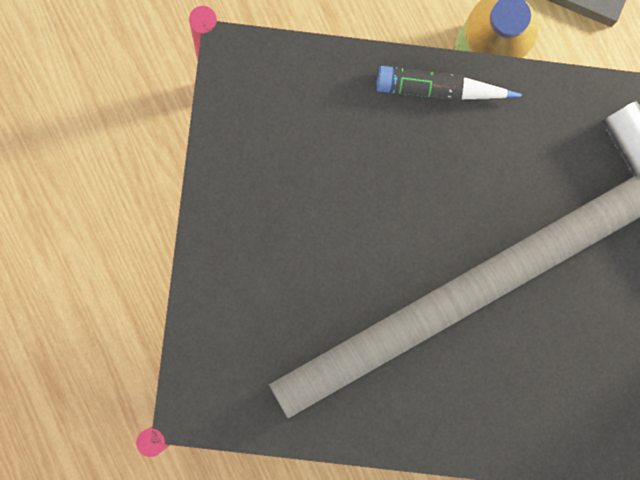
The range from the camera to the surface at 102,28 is 1.31 meters.
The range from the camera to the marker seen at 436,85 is 1.03 meters.
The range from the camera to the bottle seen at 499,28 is 1.18 meters.
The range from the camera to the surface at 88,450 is 1.28 meters.
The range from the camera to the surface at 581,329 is 1.04 meters.
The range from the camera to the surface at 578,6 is 1.31 meters.
